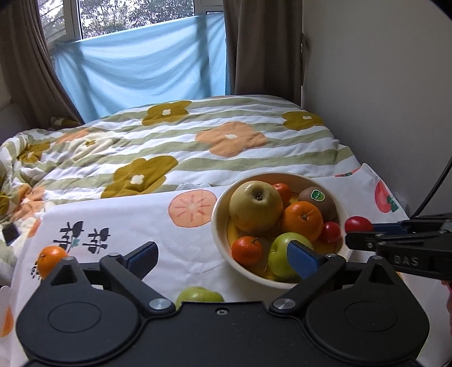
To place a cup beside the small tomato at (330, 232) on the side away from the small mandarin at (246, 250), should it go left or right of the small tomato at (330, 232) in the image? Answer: right
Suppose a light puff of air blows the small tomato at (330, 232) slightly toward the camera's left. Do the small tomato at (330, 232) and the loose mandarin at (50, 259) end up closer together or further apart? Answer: closer together
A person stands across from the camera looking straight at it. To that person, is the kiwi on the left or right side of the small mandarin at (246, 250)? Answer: left
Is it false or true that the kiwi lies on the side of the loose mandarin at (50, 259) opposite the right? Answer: false
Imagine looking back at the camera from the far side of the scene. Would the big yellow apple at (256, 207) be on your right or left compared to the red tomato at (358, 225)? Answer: right
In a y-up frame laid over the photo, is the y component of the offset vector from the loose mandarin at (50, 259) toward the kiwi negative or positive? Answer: positive
